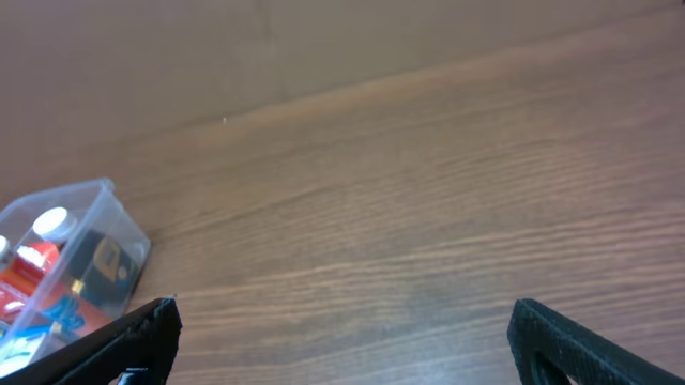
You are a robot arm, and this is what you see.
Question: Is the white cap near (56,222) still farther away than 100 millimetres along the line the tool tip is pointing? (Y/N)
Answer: Y

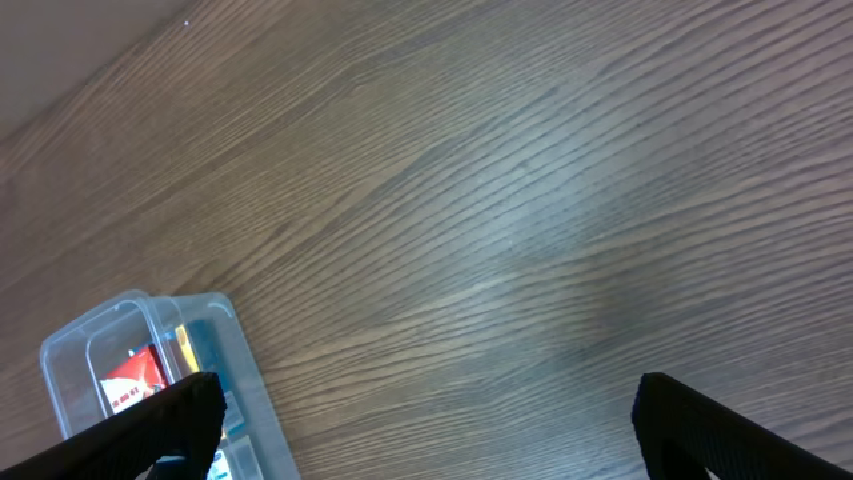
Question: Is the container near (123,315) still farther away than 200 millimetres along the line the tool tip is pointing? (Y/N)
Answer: Y

